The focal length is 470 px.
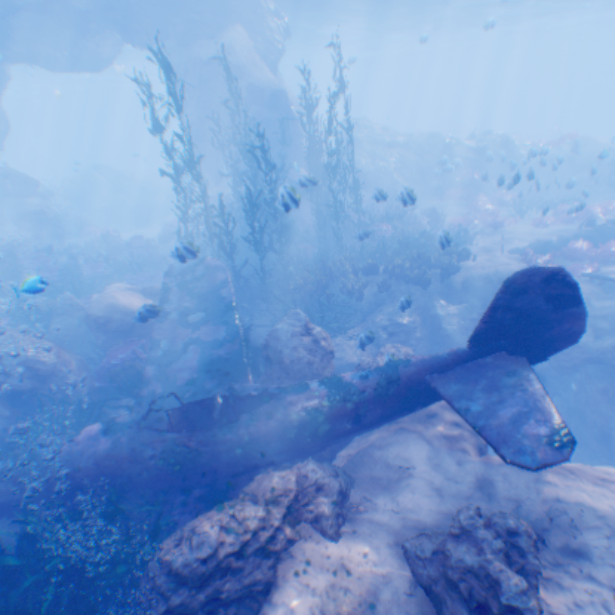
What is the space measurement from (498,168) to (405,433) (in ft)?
90.4

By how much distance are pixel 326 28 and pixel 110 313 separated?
3793 centimetres

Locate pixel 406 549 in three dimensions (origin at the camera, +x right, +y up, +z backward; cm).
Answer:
(130, -313, -590)

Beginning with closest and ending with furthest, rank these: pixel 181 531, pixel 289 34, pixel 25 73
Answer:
pixel 181 531
pixel 289 34
pixel 25 73

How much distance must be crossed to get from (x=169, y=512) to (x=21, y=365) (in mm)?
6049

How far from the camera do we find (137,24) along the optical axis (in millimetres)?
25401

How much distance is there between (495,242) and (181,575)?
19896mm

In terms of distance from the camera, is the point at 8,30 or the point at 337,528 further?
the point at 8,30

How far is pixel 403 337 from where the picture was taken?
569 inches

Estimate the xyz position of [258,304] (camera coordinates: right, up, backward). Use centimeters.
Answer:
(-153, 6, -1620)

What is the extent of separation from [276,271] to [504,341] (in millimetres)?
11224

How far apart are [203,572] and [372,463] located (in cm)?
326

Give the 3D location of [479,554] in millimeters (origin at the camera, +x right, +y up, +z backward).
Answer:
(1976, -2832, -5116)

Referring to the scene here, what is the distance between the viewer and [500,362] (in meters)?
7.39

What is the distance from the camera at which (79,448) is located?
8.64m

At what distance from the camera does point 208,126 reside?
89.2 feet

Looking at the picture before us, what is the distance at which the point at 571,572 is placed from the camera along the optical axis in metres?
5.51

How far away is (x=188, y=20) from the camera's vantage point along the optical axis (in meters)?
25.8

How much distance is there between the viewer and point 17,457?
29.7 feet

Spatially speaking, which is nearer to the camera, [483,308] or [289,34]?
[483,308]

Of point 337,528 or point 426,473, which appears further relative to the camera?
point 426,473

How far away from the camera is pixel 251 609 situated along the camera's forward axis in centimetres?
599

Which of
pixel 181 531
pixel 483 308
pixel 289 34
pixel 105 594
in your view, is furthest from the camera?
pixel 289 34
